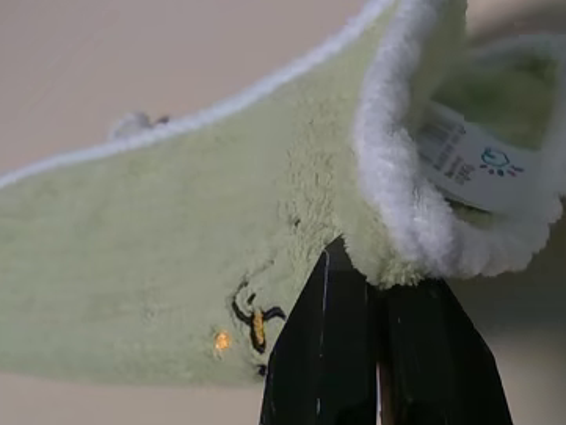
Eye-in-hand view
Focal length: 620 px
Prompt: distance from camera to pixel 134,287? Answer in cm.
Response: roughly 23.0 centimetres

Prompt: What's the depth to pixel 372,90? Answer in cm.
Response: roughly 12.1 centimetres

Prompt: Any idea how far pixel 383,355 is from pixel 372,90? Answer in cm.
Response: roughly 5.2 centimetres

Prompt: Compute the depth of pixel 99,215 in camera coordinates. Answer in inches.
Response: roughly 10.5 inches

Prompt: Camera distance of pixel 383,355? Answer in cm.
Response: roughly 9.6 centimetres

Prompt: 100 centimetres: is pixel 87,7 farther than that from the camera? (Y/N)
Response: N

